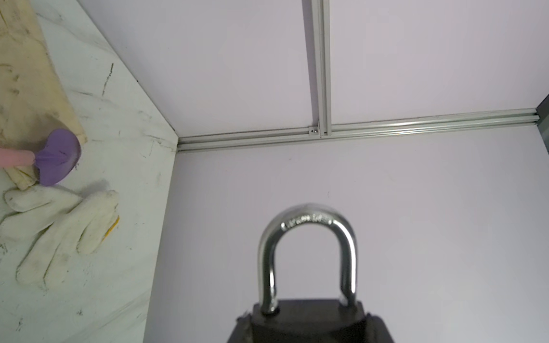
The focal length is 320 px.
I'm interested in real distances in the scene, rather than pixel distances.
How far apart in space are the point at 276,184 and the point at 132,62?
404mm

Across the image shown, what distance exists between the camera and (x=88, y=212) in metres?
0.519

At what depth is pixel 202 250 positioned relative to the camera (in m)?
0.802

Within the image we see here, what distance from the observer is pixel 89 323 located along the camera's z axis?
541 millimetres

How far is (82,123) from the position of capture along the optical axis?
0.540 meters

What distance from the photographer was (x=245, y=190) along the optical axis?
84.4 cm

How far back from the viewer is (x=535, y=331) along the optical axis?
0.613 m

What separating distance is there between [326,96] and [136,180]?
0.426 m

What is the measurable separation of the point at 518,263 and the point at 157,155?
0.828 metres

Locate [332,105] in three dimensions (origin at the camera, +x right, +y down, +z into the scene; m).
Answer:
(0.143, -0.151, 0.767)

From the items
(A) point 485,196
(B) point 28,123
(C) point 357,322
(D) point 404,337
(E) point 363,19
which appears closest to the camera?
(C) point 357,322

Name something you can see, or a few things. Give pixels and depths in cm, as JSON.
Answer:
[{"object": "white cloth knit glove", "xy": [58, 234], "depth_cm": 47.7}]

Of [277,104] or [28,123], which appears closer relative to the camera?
[28,123]

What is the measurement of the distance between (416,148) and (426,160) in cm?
3.9

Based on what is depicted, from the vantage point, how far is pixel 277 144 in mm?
882

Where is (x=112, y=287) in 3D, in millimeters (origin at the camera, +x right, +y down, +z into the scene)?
(-267, 182, 598)

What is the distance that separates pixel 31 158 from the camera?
1.361 feet
